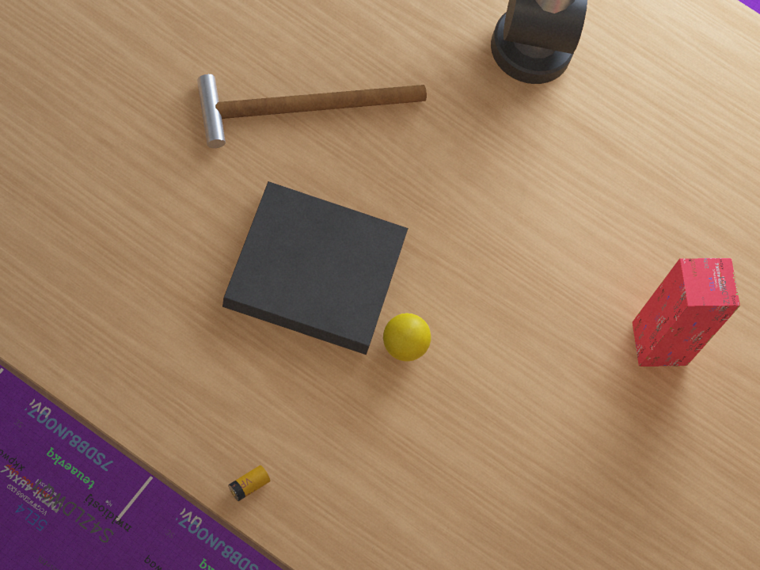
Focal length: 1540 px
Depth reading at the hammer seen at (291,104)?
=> 227 centimeters
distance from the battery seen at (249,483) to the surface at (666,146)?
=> 84 centimeters
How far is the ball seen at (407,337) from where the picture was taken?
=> 210 centimeters
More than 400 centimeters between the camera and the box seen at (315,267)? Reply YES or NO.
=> NO
